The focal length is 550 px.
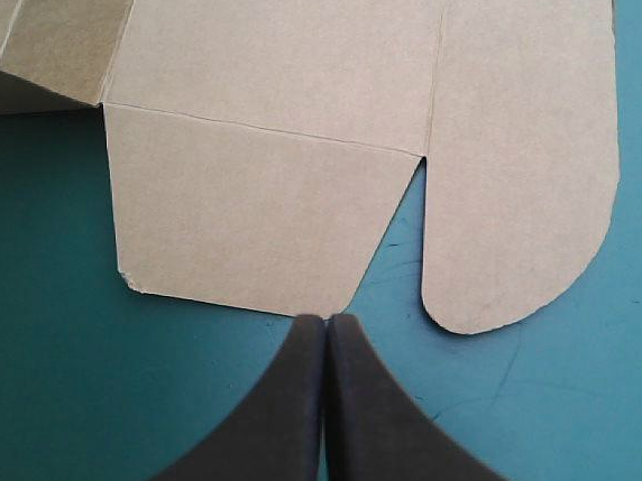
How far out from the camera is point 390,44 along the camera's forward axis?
313 millimetres

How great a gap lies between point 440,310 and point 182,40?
0.671ft

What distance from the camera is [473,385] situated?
0.894 ft

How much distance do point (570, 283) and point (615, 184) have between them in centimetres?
5.9

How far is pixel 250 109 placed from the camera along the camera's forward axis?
0.30 m

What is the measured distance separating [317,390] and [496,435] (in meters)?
0.20

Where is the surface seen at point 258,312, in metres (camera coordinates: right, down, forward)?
(-0.032, 0.037, 0.288)

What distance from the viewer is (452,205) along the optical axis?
29.3 cm

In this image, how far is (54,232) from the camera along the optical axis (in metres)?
0.30

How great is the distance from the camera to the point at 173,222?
0.970ft

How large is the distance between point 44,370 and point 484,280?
0.23 meters

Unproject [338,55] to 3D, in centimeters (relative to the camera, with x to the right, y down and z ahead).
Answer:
(1.0, -10.6, 31.1)

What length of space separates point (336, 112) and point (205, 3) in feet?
0.33

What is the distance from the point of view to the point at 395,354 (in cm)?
27.8

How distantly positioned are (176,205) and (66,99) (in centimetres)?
7.8

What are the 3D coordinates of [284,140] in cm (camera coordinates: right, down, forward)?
(-2.0, -5.5, 30.1)

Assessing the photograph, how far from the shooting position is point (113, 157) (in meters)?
0.30

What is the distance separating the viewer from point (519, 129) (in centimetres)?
30.3
